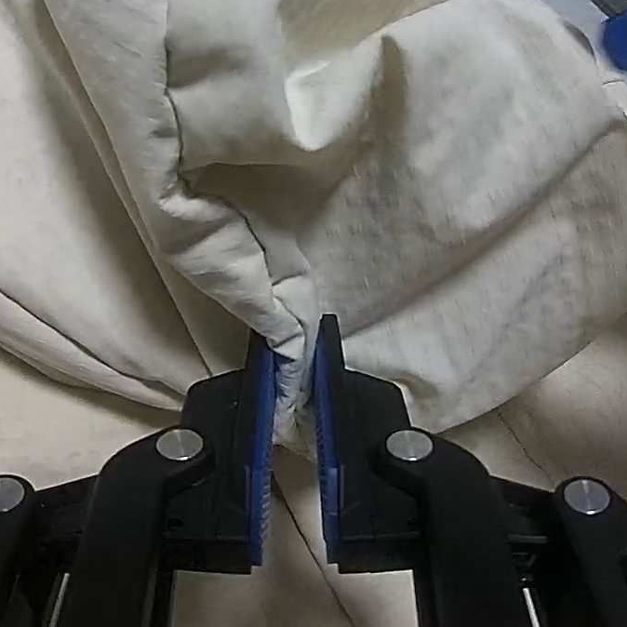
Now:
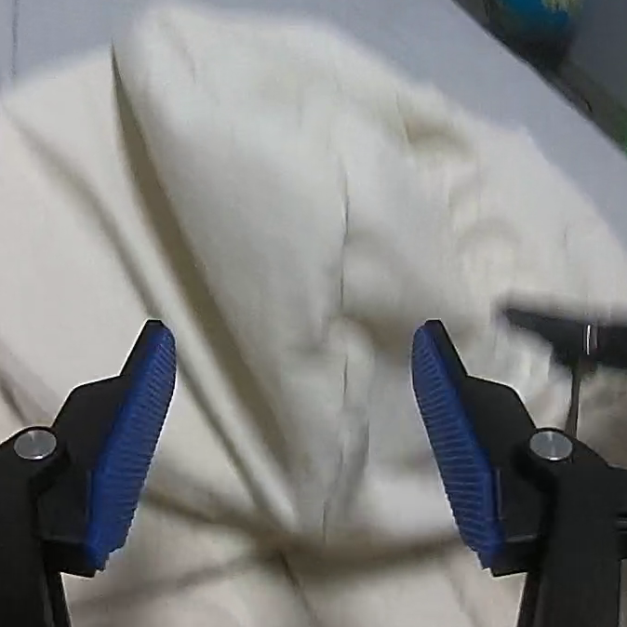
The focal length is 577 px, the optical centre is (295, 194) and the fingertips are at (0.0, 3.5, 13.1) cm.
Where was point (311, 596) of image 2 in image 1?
[300, 515]
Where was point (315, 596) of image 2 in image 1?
[305, 514]
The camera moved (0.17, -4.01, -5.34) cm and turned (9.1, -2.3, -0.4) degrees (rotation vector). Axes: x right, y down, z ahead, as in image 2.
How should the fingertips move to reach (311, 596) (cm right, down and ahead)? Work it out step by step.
Match in image 1: (300, 515)
Lens distortion: too large to triangulate
Depth ≈ 19.5 cm
Right of the camera ≈ 0.7 cm
Down from the camera ≈ 16.6 cm
From the fingertips = (right, down, depth) - fingertips = (0.7, 16.6, 19.5) - (0.0, 3.5, 13.1) = (0.7, 13.1, 6.4) cm
Between the fingers? no
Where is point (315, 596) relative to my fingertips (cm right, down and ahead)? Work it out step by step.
Match in image 1: (305, 514)
Lens distortion: too large to triangulate
Depth ≈ 19.6 cm
Right of the camera ≈ 0.9 cm
Down from the camera ≈ 16.6 cm
From the fingertips = (right, down, depth) - fingertips = (0.9, 16.6, 19.6) - (0.0, 3.5, 13.1) = (0.9, 13.1, 6.5) cm
Between the fingers? no
